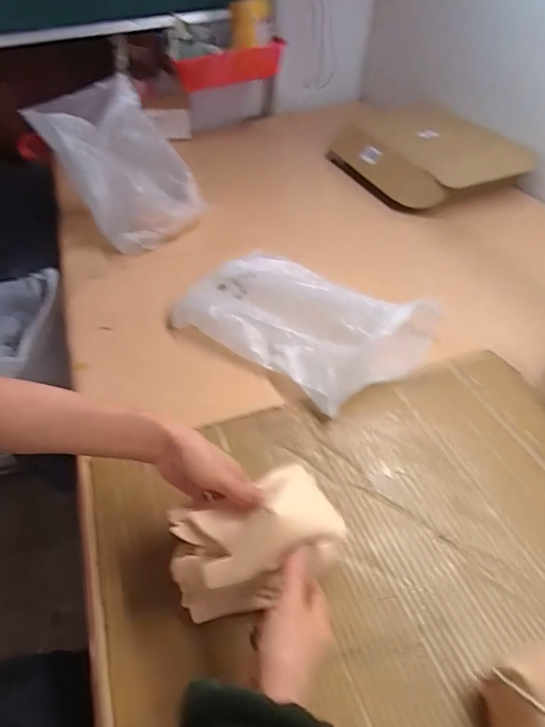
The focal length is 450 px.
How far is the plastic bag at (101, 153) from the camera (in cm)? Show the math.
Endpoints: (72, 94), (170, 240)
True span ≈ 34.9 cm
Apparent span = √((170 - 72)² + (240 - 94)²) = 176 px
Depth = focal length · true span / apparent span = 450 · 34.9 / 176 = 89.2 cm
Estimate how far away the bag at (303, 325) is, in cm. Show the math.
Endpoints: (176, 300), (416, 370)
True span ≈ 38.8 cm
Apparent span = √((416 - 176)² + (370 - 300)²) = 250 px
Depth = focal length · true span / apparent span = 450 · 38.8 / 250 = 69.8 cm
